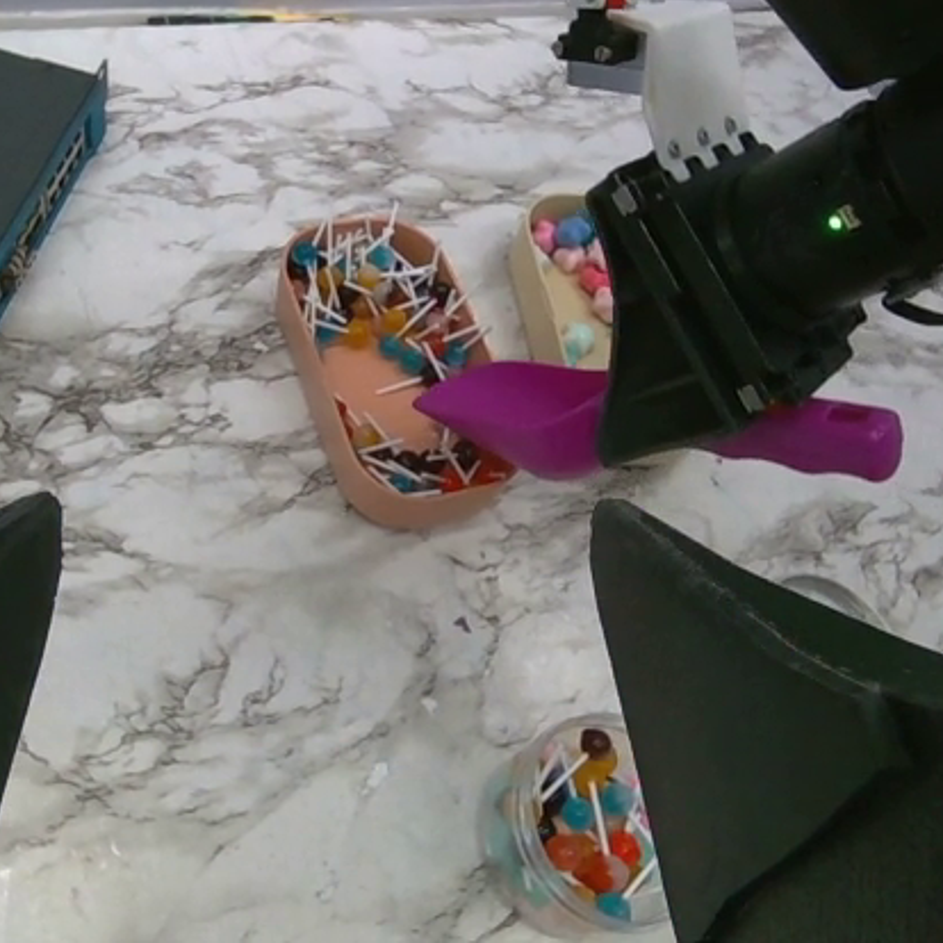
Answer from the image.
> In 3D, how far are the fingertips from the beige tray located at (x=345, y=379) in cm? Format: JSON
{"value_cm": 37.2}
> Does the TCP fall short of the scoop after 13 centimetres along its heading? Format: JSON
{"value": true}
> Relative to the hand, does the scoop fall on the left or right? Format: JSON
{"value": "right"}
